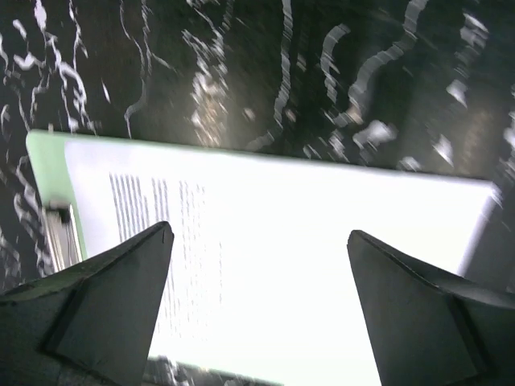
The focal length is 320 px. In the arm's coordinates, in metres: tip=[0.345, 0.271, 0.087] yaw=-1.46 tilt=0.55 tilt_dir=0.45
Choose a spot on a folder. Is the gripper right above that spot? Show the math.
Folder: at (260, 305)
Spot straight below the gripper: (280, 186)
Error right in the picture ≈ -0.016 m
Error up in the picture ≈ -0.107 m
Picture right, in the arm's axes = (cos(yaw), sin(yaw)) = (cos(-1.46), sin(-1.46)) = (0.111, -0.994)
Picture up, in the arm's axes = (-sin(yaw), cos(yaw)) = (0.994, 0.111)
Move = error right × picture right + error up × picture up = -0.016 × (0.111, -0.994) + (-0.107) × (0.994, 0.111) = (-0.108, 0.004) m
Target = tip + move = (0.345, 0.271) + (-0.108, 0.004) = (0.237, 0.275) m
Length of the move = √((-0.108)² + 0.004²) = 0.108 m
Lined up (within 0.02 m)? 0.108 ≥ 0.02, so no
